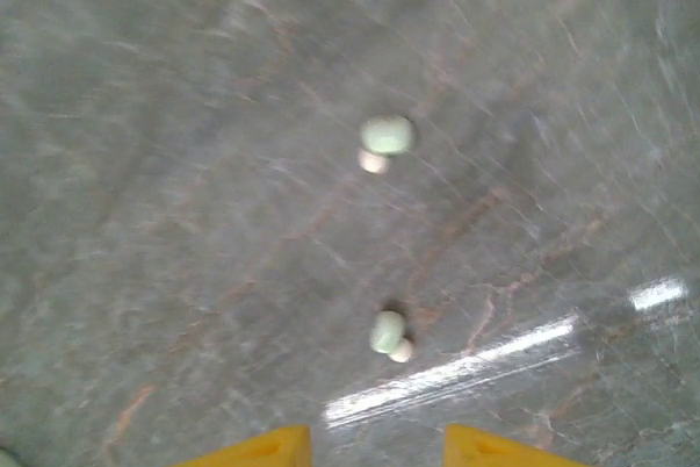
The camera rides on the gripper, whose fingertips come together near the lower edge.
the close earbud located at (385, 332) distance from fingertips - 126 millimetres
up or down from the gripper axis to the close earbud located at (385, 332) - down
